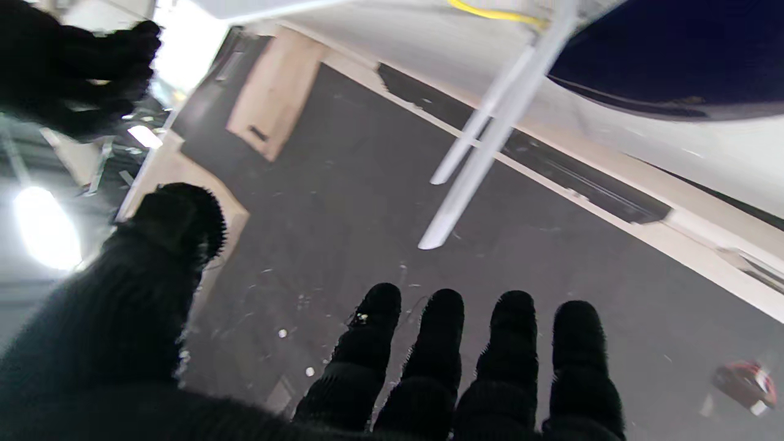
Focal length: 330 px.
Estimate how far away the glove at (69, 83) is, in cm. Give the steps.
True size ≈ 8.3 cm
Edge pixels: (62, 132), (79, 28)
Size in the image = √((79 - 62)² + (132 - 28)²) = 105 px
Distance from the camera = focal length · true size / size in the image = 330 · 8.3 / 105 = 26.1 cm
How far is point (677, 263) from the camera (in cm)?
47.0
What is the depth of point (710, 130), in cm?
29.7
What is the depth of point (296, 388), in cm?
74.7
